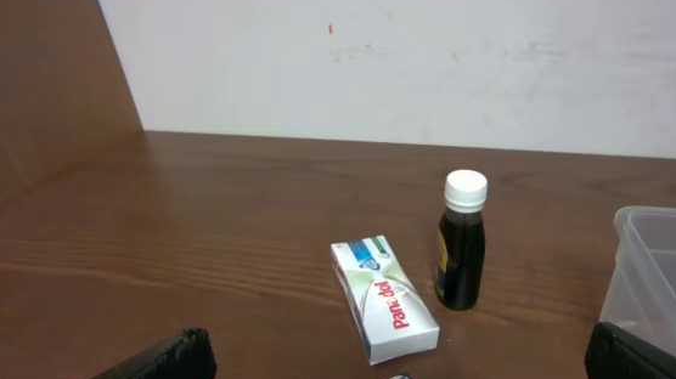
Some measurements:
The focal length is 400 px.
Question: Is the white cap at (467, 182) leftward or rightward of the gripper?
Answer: Going by the photo, right.

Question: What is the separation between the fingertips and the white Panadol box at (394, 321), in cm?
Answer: Something like 18.7 cm.

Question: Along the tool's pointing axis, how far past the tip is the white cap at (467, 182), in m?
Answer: Roughly 0.185 m.

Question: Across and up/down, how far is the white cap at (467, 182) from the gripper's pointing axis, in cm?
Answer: It's 5.3 cm right and 3.4 cm down in the gripper's frame.

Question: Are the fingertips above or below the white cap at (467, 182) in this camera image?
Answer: The fingertips appear below the white cap at (467, 182) in the camera image.

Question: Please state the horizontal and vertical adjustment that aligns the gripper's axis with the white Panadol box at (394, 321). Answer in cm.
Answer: You'd move 0.3 cm right and 12.1 cm down.

